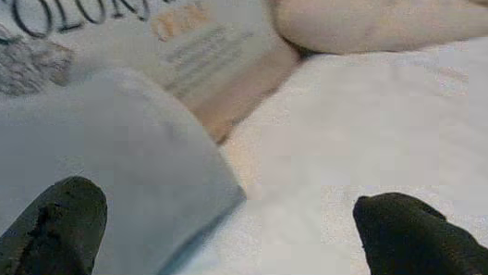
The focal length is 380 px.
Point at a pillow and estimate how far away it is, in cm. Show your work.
Location: (326, 19)
Endpoints: (278, 9), (477, 36)
Apparent span = sqrt((477 - 278)^2 + (36 - 9)^2) = 201 px
Physical span: about 45.7 cm
Depth = focal length * physical span / apparent span = 380 * 45.7 / 201 = 86.4 cm
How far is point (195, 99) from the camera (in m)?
0.67
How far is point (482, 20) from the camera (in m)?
0.84
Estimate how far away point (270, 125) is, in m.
0.68
